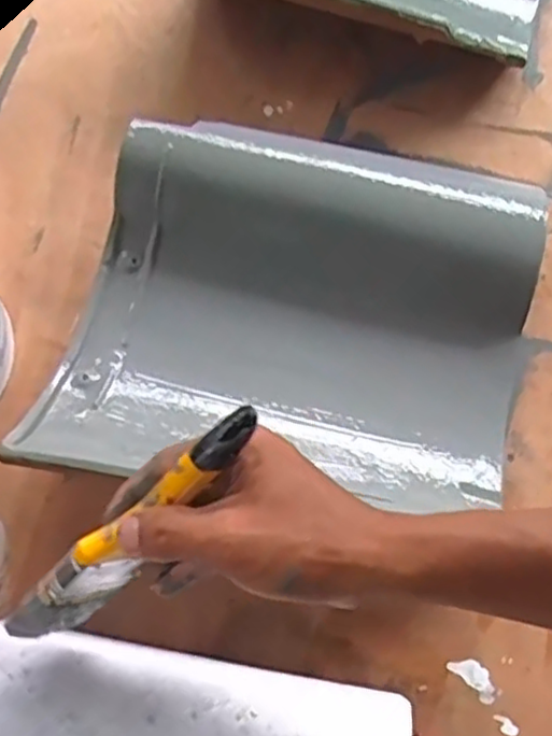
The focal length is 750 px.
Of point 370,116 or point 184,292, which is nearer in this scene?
point 184,292

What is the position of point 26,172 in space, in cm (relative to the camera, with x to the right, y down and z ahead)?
(-20.6, -16.2, 63.1)

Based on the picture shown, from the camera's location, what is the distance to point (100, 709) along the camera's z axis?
0.422m

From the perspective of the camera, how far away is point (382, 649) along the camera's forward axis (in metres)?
0.482

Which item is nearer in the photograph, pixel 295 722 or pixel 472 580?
pixel 472 580

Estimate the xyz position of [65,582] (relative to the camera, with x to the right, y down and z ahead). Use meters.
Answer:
(-0.105, 0.108, 0.382)

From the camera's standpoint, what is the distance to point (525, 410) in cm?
53.3

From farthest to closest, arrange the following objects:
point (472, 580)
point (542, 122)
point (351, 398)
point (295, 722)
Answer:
1. point (542, 122)
2. point (351, 398)
3. point (295, 722)
4. point (472, 580)

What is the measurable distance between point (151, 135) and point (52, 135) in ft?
0.440

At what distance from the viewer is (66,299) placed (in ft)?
1.930

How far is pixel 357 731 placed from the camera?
424 mm

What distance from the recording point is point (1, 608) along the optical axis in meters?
0.508

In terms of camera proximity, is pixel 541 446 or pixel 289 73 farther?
pixel 289 73

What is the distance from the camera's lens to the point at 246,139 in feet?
1.902

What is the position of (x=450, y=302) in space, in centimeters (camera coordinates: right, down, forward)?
(12.8, -4.8, 53.7)

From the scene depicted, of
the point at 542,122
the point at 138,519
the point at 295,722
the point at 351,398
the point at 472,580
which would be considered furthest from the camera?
the point at 542,122

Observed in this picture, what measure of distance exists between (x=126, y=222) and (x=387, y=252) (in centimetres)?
19.7

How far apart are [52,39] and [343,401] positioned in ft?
1.407

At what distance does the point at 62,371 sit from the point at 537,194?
0.371 meters

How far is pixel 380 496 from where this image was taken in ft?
1.564

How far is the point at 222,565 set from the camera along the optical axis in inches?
12.87

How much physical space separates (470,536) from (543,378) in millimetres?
256

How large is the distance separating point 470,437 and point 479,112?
29.0 centimetres
